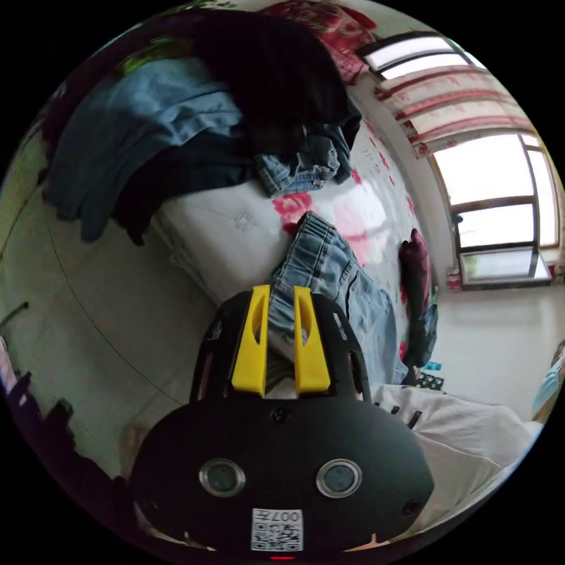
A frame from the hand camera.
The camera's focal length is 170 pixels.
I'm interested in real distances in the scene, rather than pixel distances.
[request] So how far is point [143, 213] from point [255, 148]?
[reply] 22.7 cm
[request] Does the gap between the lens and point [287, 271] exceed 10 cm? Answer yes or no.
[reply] Yes
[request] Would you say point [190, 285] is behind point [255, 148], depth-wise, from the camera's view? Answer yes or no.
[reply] Yes
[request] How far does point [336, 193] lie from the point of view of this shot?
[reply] 39.3 cm
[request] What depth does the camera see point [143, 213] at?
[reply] 21.8 cm
